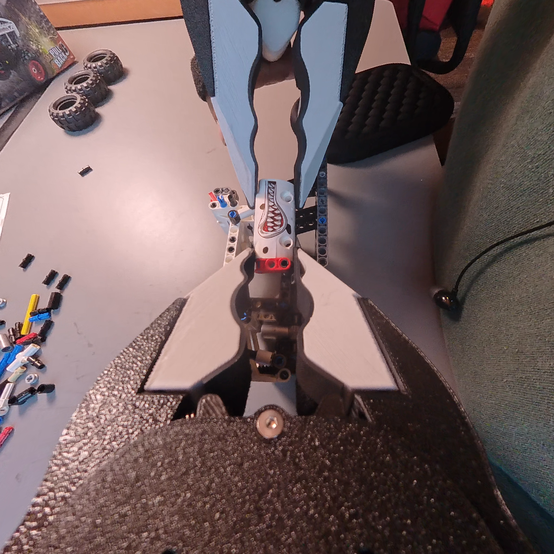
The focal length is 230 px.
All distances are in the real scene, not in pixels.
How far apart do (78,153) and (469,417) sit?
504 millimetres

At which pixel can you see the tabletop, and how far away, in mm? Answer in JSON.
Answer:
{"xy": [125, 209], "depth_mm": 268}

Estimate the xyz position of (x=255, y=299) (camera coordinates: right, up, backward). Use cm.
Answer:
(-1.3, -1.4, -14.1)

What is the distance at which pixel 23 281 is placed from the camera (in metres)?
0.24

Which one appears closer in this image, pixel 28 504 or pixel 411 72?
pixel 28 504

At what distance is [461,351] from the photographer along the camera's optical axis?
0.543 ft

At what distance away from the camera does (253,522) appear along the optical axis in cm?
3.9

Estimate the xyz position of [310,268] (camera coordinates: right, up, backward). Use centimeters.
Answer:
(1.7, 0.4, -11.6)

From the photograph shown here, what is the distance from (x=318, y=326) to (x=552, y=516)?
0.538ft

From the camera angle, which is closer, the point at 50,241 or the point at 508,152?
the point at 508,152

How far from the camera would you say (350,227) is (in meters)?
0.23

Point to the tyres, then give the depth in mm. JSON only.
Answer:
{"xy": [84, 90], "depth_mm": 339}

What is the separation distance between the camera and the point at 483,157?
158 mm

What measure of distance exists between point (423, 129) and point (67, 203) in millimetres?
426

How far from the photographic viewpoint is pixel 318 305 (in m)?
0.09

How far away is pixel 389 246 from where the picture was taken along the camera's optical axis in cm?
22.1

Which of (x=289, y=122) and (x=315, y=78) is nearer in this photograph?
(x=315, y=78)

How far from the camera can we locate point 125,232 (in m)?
0.26

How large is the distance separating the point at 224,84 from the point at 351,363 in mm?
152
